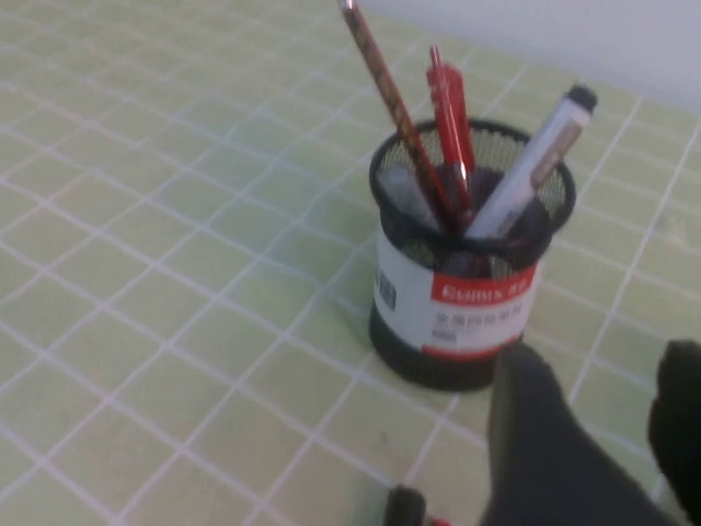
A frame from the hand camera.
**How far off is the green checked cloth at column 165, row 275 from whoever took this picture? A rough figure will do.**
398 millimetres

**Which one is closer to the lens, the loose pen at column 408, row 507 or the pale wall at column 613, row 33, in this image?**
the loose pen

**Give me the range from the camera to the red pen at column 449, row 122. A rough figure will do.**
323 millimetres

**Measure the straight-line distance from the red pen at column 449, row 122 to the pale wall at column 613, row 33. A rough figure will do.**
298 millimetres

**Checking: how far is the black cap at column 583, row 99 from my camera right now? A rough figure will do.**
295 millimetres

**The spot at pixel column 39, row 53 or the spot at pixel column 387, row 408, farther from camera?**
the spot at pixel column 39, row 53

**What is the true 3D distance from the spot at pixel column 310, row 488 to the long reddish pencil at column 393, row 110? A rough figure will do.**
179 millimetres

